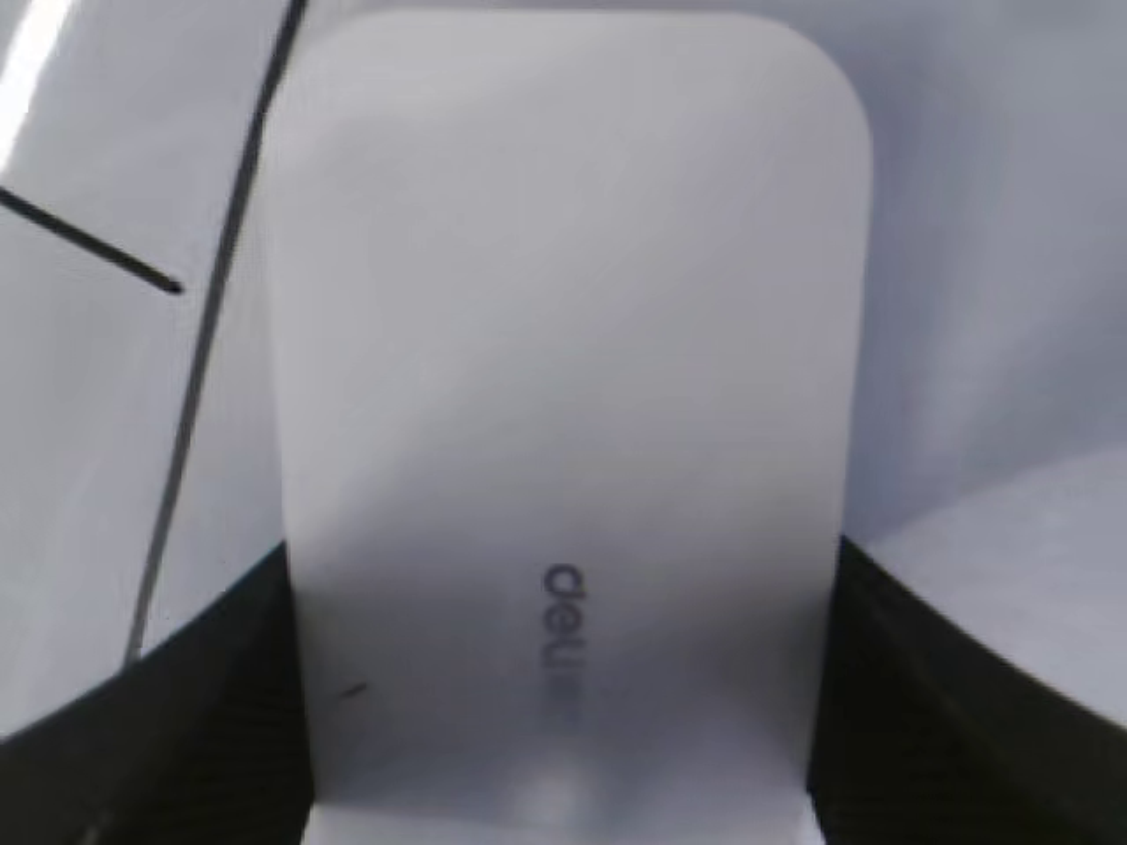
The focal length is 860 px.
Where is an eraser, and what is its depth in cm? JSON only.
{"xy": [564, 405], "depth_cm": 9.0}
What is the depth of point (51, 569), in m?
0.163
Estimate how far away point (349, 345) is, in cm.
8.8
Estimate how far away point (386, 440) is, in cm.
9.1
